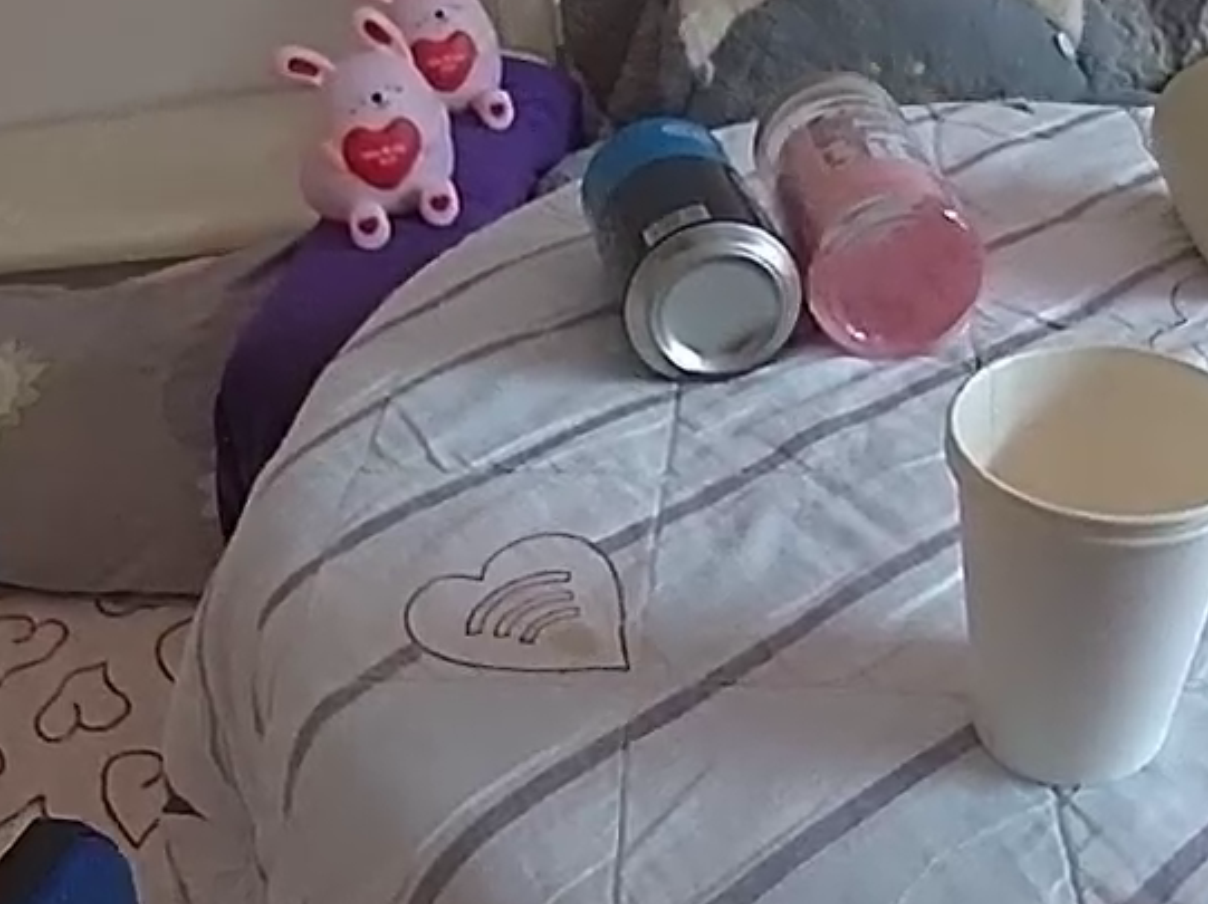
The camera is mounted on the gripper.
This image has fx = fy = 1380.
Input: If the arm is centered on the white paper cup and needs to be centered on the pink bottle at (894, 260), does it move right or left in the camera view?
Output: left
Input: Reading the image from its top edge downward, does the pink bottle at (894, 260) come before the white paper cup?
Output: yes
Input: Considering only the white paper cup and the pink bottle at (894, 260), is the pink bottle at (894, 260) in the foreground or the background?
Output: the background
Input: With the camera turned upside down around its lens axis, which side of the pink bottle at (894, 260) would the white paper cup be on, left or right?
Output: left
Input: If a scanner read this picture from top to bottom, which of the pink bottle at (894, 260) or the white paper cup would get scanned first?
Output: the pink bottle
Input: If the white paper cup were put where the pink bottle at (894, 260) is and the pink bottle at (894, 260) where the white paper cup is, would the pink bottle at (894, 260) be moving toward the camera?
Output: yes
